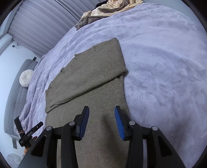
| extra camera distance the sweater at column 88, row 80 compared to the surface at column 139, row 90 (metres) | 0.09 |
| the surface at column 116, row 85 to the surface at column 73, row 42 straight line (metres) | 0.47 |
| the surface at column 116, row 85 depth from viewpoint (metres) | 0.16 |
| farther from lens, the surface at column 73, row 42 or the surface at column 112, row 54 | surface at column 73, row 42 |
